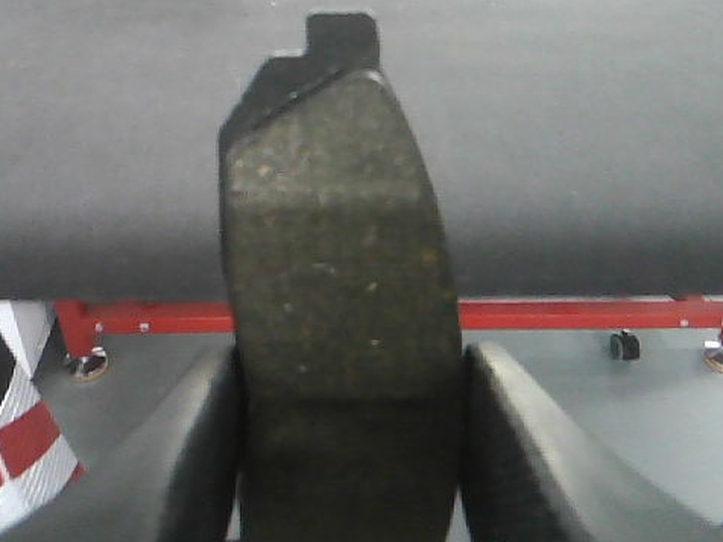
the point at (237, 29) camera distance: 81.9 centimeters
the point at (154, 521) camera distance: 7.4 centimeters
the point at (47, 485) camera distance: 85.2 centimeters
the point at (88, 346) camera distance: 142.0 centimeters
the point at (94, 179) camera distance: 58.2 centimeters
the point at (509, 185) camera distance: 60.2 centimeters
